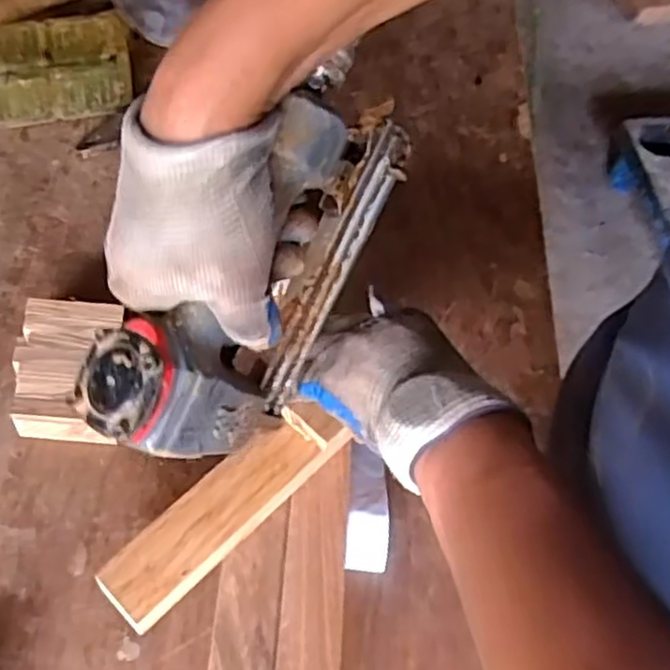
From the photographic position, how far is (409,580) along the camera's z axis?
0.562 metres

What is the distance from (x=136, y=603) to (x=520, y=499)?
0.792 ft

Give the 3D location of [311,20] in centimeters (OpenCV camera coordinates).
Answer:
(-1.3, -12.9, 30.8)

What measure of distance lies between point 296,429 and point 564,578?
0.229 metres

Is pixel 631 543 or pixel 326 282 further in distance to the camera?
pixel 326 282

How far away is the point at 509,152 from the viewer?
2.648ft

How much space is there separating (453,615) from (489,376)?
0.209 m

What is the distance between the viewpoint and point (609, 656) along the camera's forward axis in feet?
0.951

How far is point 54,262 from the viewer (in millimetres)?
647

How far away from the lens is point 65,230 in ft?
2.185

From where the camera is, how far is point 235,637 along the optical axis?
47.0cm

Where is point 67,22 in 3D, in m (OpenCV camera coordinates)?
(-0.283, -0.324, 0.724)

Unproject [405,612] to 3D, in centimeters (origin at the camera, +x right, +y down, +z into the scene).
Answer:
(4.7, 20.9, 55.0)

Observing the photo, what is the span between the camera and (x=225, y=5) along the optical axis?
11.50 inches

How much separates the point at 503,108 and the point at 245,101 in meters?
0.602

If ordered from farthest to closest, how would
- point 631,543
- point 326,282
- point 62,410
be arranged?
point 62,410 → point 326,282 → point 631,543

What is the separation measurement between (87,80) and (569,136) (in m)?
1.551

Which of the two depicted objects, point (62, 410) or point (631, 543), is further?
point (62, 410)

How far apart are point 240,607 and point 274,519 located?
0.226 ft

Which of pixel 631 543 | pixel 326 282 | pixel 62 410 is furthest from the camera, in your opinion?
pixel 62 410

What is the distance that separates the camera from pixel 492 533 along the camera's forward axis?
34.8cm

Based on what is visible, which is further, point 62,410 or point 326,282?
point 62,410

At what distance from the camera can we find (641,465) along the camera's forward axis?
1.088 feet
